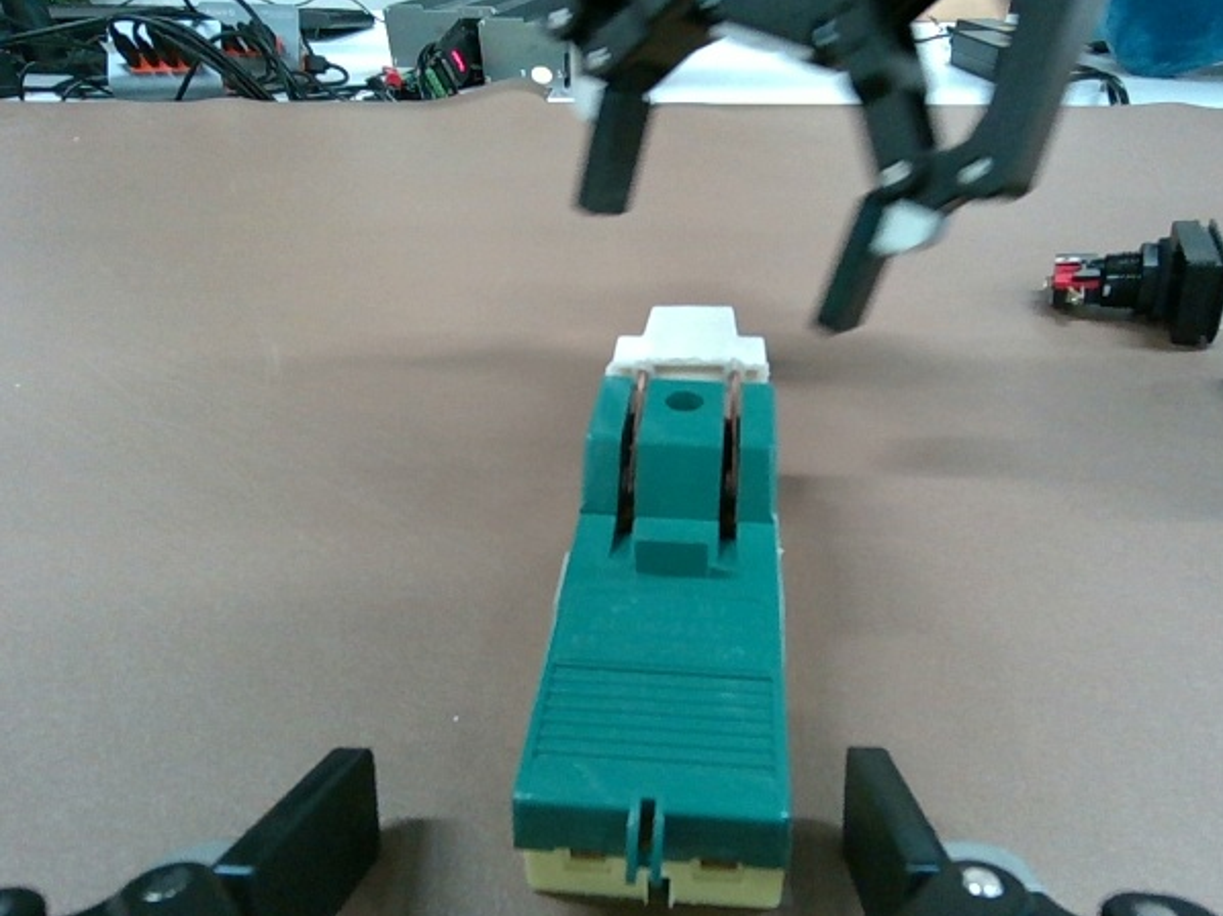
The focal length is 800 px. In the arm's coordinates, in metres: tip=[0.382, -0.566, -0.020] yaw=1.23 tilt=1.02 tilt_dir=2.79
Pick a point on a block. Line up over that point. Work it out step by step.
Block: pixel (665, 649)
Where the gripper would land: (611, 795)
Offset right in the image: about 0.012 m
Offset up in the image: about 0.003 m
Image right, in the arm's axes = (cos(yaw), sin(yaw)) = (cos(1.23), sin(1.23)) = (0.334, 0.942)
Image up, in the arm's axes = (-sin(yaw), cos(yaw)) = (-0.942, 0.334)
Move = offset right * image right + offset up * image up = 0.012 * (0.334, 0.942) + 0.003 * (-0.942, 0.334) = (0.001, 0.012) m
Target = tip + move = (0.382, -0.566) + (0.001, 0.012) = (0.383, -0.554) m
Distance to move = sqrt(0.001^2 + 0.012^2) = 0.012 m
Lined up before the move (within 0.02 m)? 0.012 < 0.02, so yes
